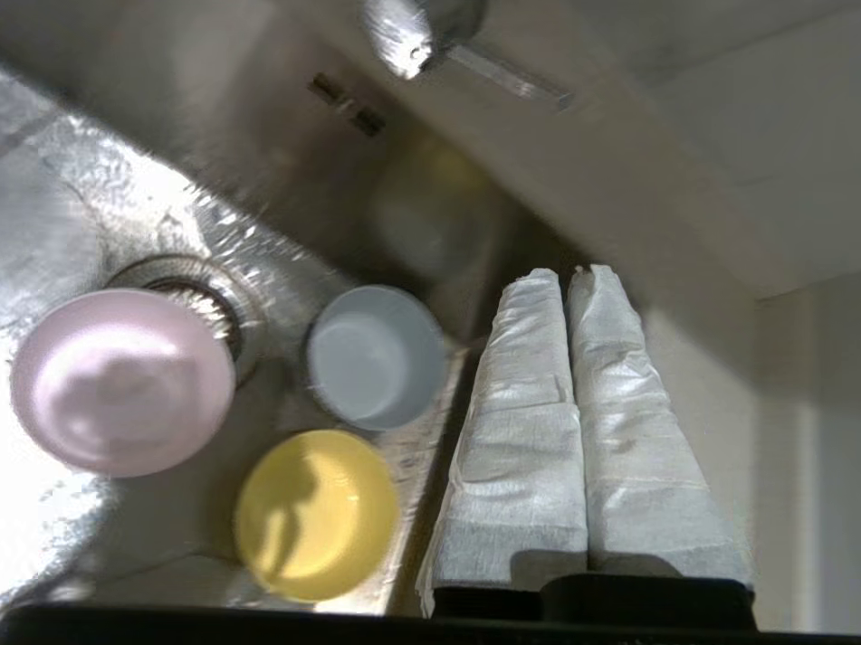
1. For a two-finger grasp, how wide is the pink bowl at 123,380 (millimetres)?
Close to 131 millimetres.
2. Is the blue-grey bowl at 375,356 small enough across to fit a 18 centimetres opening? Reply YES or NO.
YES.
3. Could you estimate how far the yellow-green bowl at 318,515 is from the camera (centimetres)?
46.7 centimetres from the camera.
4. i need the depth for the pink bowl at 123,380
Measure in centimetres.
The depth is 40.8 centimetres.
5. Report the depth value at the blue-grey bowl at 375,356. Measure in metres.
0.540 metres.
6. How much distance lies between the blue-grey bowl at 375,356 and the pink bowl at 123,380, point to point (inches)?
Close to 7.8 inches.
